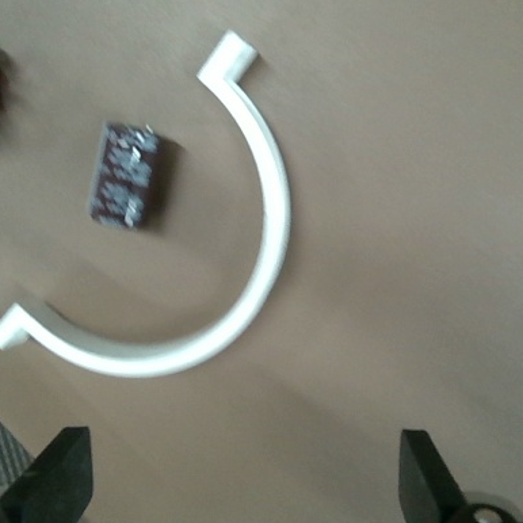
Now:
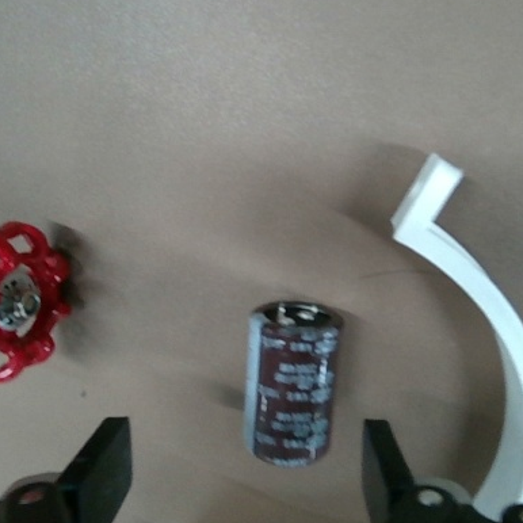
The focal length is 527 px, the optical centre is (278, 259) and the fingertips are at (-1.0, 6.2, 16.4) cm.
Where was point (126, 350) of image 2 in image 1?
[27, 150]
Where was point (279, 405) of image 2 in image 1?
[108, 177]
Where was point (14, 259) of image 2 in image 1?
out of view
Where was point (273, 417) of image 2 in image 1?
[102, 185]
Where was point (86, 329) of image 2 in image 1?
[2, 127]
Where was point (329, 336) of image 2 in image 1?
[151, 140]
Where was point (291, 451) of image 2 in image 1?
[113, 214]
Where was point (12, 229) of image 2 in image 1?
out of view
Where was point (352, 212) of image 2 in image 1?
[184, 65]
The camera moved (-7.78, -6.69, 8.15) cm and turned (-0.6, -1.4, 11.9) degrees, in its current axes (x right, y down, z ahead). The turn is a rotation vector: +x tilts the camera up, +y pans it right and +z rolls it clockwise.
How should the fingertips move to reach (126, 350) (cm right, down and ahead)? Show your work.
In image 1: (27, 150)
Lens distortion: small
With the camera's turn undone = (27, 150) rotated by (0.6, 1.4, -11.9) degrees = (25, 198)
Disparity in y = 198 − 350 = -152 px
Pixels from centre = 198 − 259 = -61 px
Depth = (focal length × move down − pixels from centre × move ahead) / disparity = (527 × (-6.69) − (-61) × 8.15) / (-152) = (-3525.63 − (-497.15)) / (-152) = -3028.48 / (-152) = 19.9 cm
Right of the camera = (x − centre x) × depth / focal length = (126 − 278) × 19.9 / 527 = -5.7 cm
Down from the camera = (y − centre y) × depth / focal length = (350 − 259) × 19.9 / 527 = 3.4 cm
Offset = (right, down, depth) − fingertips = (-5.7, 3.4, 19.9) − (-1.0, 6.2, 16.4) = (-4.7, -2.8, 3.5) cm
Between the fingers? no
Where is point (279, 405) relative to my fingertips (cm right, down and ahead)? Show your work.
In image 1: (108, 177)
Lens distortion: small
With the camera's turn undone = (108, 177) rotated by (0.6, 1.4, -11.9) degrees = (108, 207)
Disparity in y = 207 − 405 = -198 px
Pixels from centre = 207 − 259 = -52 px
Depth = (focal length × move down − pixels from centre × move ahead) / disparity = (527 × (-6.69) − (-52) × 8.15) / (-198) = (-3525.63 − (-423.8)) / (-198) = -3101.83 / (-198) = 15.7 cm
Right of the camera = (x − centre x) × depth / focal length = (279 − 278) × 15.7 / 527 = 0.0 cm
Down from the camera = (y − centre y) × depth / focal length = (405 − 259) × 15.7 / 527 = 4.3 cm
Offset = (right, down, depth) − fingertips = (0.0, 4.3, 15.7) − (-1.0, 6.2, 16.4) = (1.0, -1.9, -0.7) cm
Between the fingers? no
